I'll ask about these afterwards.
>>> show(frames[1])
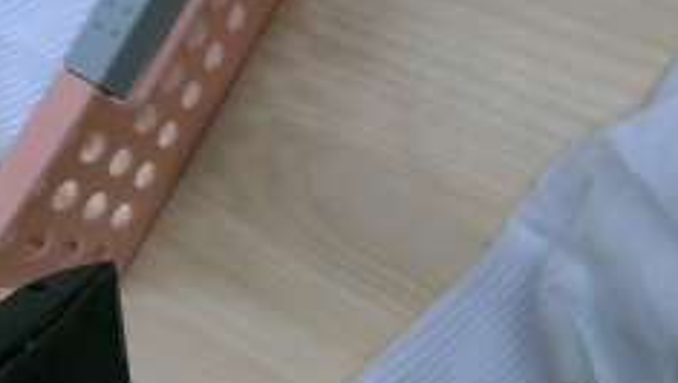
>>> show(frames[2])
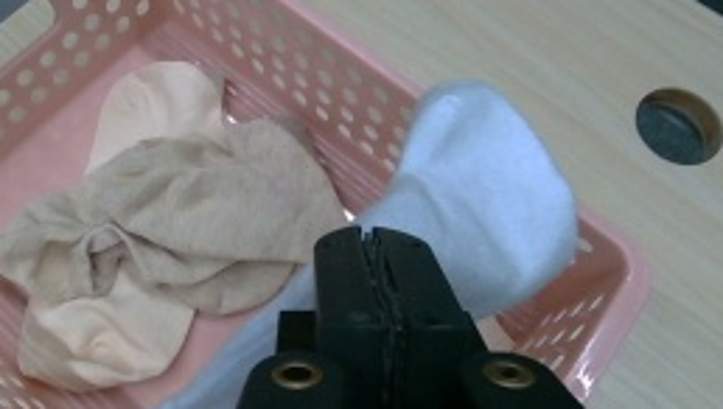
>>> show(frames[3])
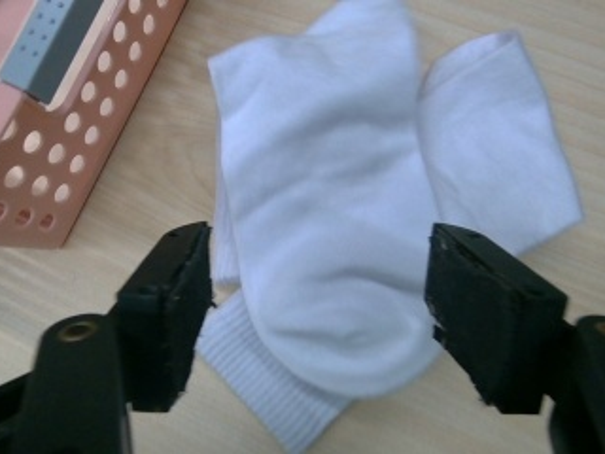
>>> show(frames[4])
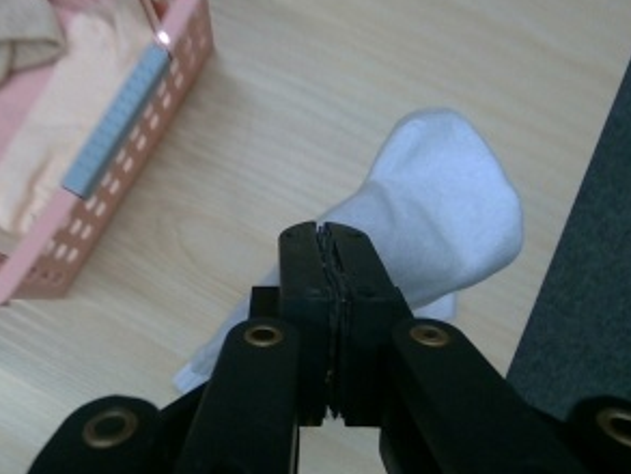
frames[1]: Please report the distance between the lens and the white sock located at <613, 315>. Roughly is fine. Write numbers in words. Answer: seven inches
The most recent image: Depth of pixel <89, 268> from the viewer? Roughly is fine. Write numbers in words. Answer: eleven inches
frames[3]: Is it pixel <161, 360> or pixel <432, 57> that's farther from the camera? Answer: pixel <432, 57>
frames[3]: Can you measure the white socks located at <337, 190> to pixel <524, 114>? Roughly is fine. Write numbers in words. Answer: four inches
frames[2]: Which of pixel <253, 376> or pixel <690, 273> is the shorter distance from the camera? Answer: pixel <253, 376>
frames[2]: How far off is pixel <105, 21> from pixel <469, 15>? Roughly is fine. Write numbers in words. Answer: eight inches
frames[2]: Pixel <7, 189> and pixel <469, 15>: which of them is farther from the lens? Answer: pixel <469, 15>
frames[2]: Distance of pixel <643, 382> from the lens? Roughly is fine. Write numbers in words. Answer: twelve inches
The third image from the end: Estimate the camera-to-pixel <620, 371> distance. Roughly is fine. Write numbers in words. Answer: twelve inches
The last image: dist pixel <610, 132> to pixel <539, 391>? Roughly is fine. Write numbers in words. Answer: twenty-two inches
